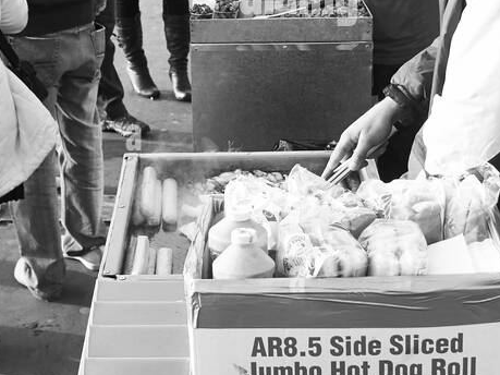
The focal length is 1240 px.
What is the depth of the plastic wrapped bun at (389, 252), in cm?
205.5
